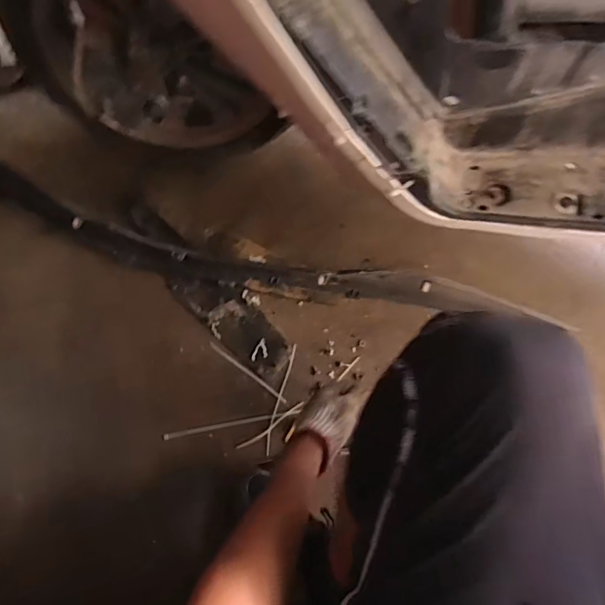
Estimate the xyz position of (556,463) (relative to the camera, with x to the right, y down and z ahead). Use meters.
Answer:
(0.170, 0.111, 0.329)

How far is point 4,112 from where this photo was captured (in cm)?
102.5

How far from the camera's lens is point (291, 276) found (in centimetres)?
85.4

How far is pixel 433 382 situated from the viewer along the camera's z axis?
35.2cm

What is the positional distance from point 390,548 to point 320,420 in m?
0.219

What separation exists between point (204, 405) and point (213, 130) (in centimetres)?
51.3

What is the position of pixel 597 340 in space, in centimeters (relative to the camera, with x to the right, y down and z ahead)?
(51.4, 7.4, 88.5)

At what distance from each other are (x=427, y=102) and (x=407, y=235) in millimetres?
358

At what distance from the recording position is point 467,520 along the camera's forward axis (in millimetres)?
311

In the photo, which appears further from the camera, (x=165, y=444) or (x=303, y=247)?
(x=303, y=247)

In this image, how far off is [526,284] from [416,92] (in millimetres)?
484

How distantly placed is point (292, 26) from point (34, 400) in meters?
0.674

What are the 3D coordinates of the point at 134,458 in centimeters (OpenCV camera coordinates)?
(-26.5, 24.5, 69.5)

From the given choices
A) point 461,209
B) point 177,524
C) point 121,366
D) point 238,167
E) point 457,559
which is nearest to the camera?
point 457,559

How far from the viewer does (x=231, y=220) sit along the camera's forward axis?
0.896m

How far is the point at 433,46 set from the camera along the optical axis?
0.531 metres

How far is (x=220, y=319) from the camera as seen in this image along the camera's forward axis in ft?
2.651

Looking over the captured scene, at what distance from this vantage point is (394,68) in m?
0.541

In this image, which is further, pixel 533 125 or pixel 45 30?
pixel 45 30

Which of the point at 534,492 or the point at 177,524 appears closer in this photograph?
the point at 534,492

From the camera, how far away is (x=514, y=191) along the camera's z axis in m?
0.599

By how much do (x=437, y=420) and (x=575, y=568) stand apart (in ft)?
0.430

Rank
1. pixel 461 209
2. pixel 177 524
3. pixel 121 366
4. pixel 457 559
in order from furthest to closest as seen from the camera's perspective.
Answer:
pixel 121 366 > pixel 177 524 > pixel 461 209 > pixel 457 559
